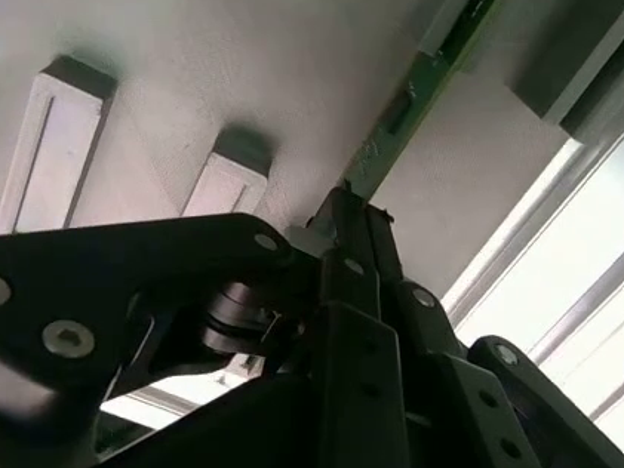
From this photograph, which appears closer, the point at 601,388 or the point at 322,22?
the point at 322,22

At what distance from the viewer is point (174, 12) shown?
15.2cm

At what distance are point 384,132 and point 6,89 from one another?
0.105 meters

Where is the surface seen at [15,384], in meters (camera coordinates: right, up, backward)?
(-0.034, -0.017, -0.067)

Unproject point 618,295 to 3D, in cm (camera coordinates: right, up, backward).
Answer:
(10.9, -2.2, -20.8)

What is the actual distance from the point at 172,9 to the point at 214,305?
0.277ft

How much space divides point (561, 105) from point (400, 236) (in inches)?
2.44

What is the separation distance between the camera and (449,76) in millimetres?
141

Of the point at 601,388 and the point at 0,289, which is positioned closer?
the point at 0,289

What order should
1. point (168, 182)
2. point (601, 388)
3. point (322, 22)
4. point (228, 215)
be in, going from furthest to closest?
point (601, 388) → point (168, 182) → point (322, 22) → point (228, 215)

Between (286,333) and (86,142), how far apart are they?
8.5 cm

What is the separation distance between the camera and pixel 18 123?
167mm

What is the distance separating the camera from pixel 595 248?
198 millimetres

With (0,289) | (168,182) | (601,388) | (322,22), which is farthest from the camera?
(601,388)

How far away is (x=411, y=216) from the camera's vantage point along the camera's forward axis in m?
0.183

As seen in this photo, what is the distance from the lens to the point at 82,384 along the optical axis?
0.068m

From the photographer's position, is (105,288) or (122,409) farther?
(122,409)

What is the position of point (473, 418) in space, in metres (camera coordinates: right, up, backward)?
(0.024, -0.028, -0.087)

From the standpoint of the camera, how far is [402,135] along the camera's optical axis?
0.154 m

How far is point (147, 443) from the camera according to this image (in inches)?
2.72

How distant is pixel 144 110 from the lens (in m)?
0.165

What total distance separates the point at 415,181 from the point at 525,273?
58 mm

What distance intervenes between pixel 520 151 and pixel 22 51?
0.462 ft
